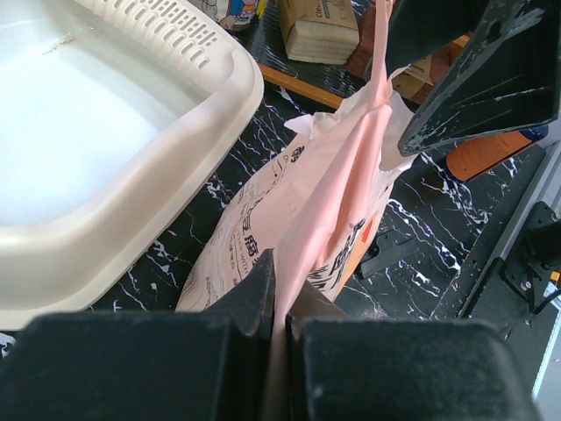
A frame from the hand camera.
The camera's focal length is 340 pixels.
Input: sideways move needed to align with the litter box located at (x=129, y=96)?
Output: 185 mm left, roughly.
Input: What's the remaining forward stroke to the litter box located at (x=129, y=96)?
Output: 292 mm in the pointing direction.
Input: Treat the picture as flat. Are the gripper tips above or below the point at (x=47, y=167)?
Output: In the picture, the gripper tips are below the point at (x=47, y=167).
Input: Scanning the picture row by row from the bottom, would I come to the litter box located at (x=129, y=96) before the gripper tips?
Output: No.
